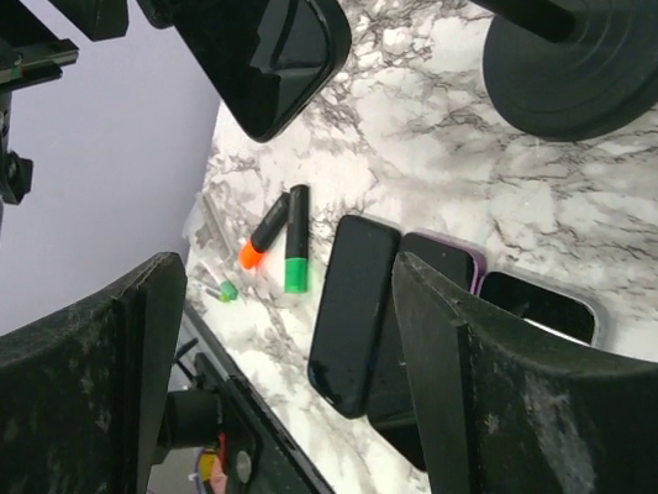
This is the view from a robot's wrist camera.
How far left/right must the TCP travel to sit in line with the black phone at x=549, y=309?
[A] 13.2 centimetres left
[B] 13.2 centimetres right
[B] 13.2 centimetres right

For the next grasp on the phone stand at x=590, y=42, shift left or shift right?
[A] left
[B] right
[B] right

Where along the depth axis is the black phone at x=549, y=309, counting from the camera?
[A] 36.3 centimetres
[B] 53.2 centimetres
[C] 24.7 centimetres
[C] 24.7 centimetres

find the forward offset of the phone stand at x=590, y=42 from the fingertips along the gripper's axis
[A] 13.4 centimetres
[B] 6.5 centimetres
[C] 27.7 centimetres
[A] 13.4 centimetres

